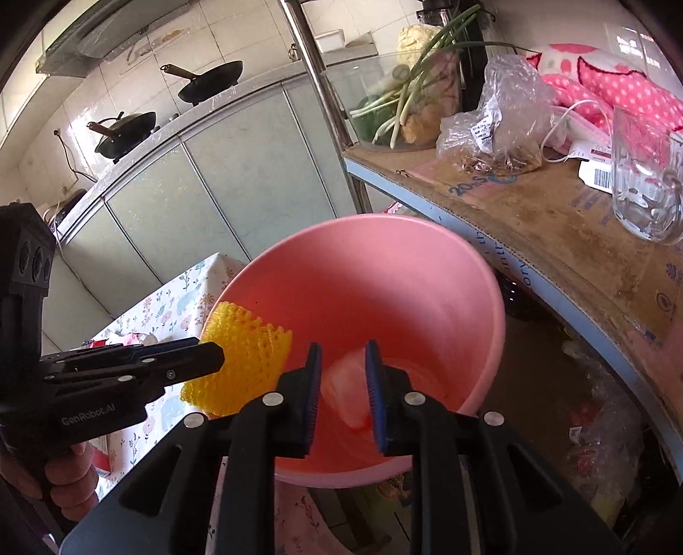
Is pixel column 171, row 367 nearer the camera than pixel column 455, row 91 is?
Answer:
yep
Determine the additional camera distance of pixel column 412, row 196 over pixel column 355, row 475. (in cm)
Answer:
19.9cm
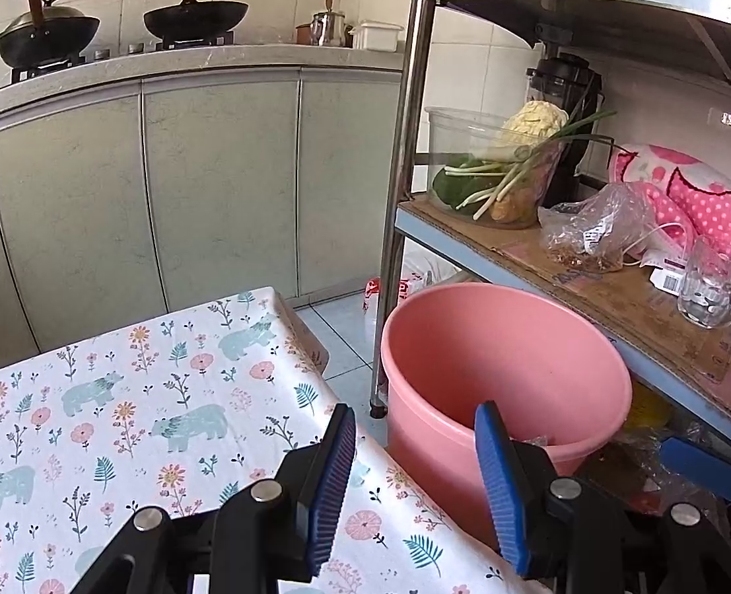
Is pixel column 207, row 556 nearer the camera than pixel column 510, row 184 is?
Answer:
yep
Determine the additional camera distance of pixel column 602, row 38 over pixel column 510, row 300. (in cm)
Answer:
18.3cm
